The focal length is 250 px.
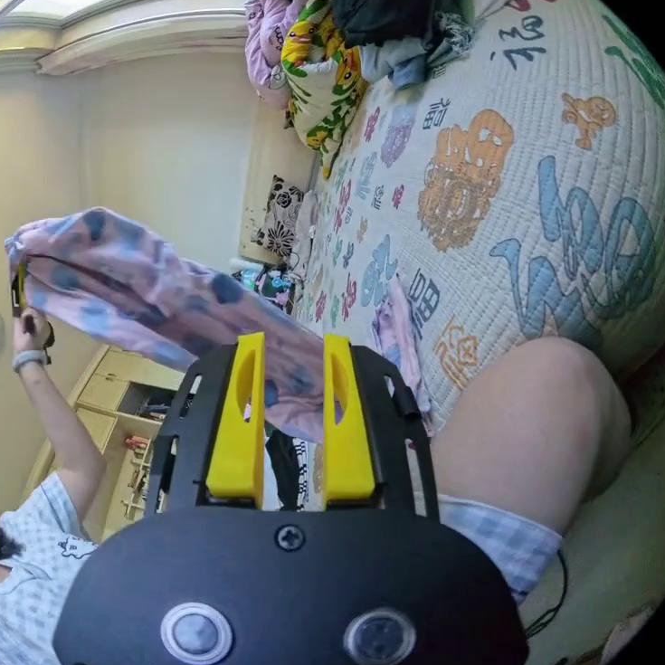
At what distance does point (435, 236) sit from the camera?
28.6cm

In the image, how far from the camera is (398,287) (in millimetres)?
359

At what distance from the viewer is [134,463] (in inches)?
78.17

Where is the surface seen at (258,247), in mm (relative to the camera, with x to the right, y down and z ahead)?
(-628, -743, 2069)

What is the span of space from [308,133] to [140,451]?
10.573 ft

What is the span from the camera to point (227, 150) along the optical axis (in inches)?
64.84

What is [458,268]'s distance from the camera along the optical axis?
24.3 cm

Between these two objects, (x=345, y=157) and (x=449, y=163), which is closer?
(x=449, y=163)

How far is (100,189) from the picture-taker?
5.159 ft

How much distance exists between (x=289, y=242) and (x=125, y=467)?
287.9 cm

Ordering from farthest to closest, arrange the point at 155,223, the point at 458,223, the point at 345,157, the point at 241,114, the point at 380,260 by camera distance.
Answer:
the point at 155,223 > the point at 241,114 > the point at 345,157 > the point at 380,260 > the point at 458,223

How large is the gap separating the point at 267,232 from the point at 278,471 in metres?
1.690

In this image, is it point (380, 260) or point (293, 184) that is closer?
point (380, 260)

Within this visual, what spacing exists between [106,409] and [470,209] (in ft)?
10.067

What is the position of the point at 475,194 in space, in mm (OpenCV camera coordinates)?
(147, -137, 216)

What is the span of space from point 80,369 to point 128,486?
1440mm

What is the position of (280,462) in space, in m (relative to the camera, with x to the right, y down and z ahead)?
(-0.153, 0.407, 0.719)

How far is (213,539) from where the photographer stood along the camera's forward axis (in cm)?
3.8

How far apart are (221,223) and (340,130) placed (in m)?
1.546

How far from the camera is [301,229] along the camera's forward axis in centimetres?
160.0

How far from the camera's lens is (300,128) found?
3.266ft

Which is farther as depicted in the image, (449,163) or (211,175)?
(211,175)

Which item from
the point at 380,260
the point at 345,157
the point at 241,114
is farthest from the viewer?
the point at 241,114
